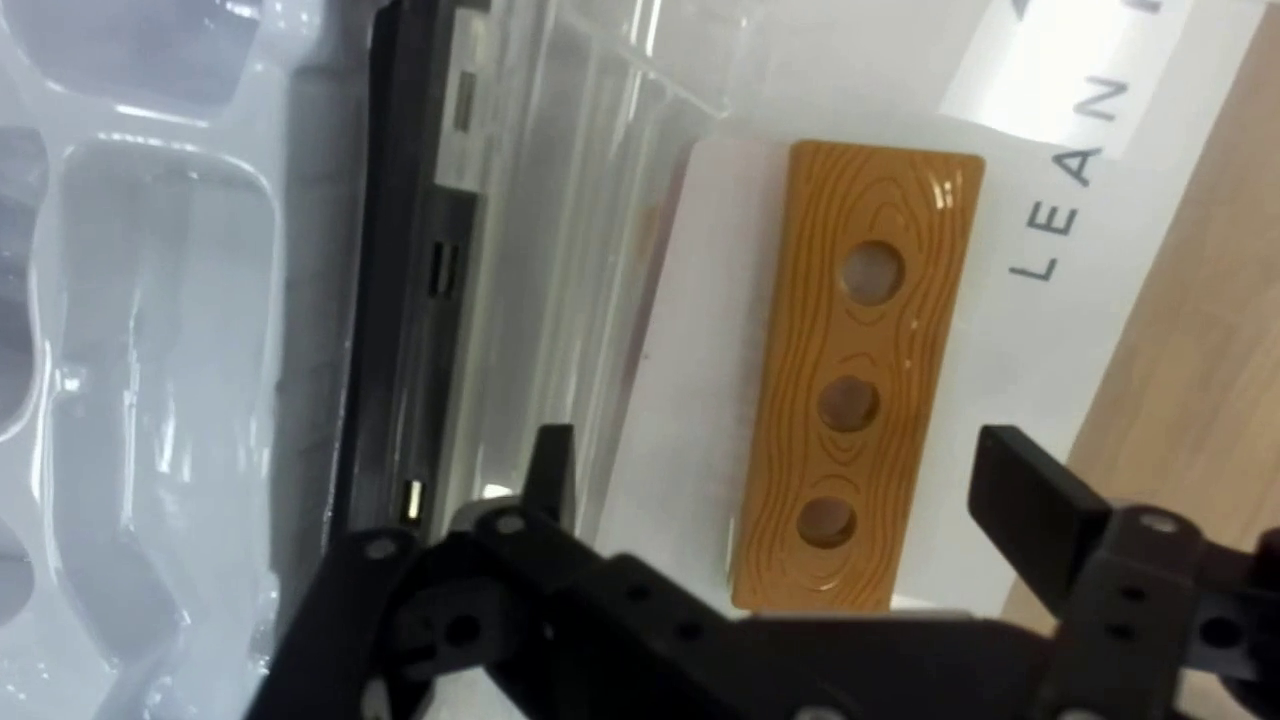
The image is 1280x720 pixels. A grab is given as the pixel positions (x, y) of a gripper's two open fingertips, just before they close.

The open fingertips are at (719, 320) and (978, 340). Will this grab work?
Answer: Yes

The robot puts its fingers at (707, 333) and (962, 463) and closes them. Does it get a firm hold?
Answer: Yes

